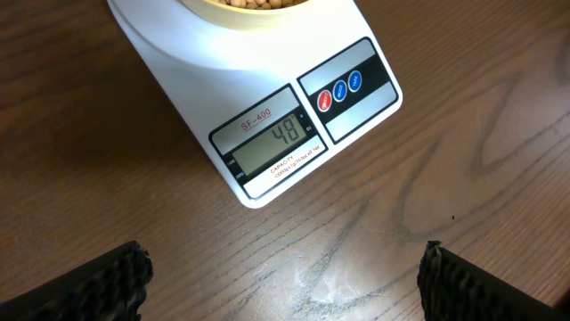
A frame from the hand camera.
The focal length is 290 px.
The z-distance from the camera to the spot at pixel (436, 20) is 255 mm.
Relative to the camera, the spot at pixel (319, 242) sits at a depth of 221 mm.
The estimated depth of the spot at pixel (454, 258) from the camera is 83 mm.
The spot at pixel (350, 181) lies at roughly 229 mm from the camera.
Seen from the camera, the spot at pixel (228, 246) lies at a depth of 206 mm.
